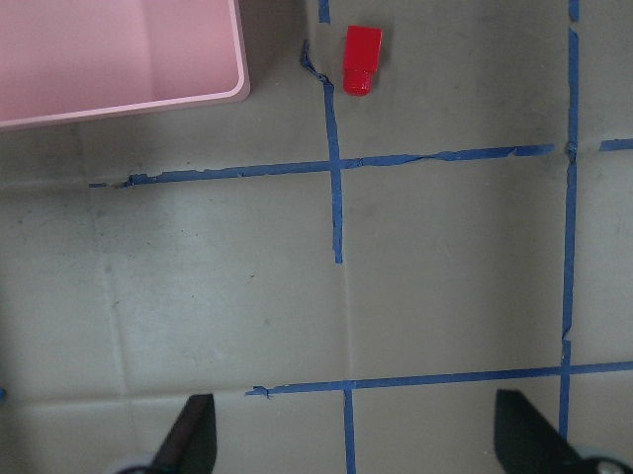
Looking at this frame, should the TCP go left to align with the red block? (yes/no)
No
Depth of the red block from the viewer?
0.414 m
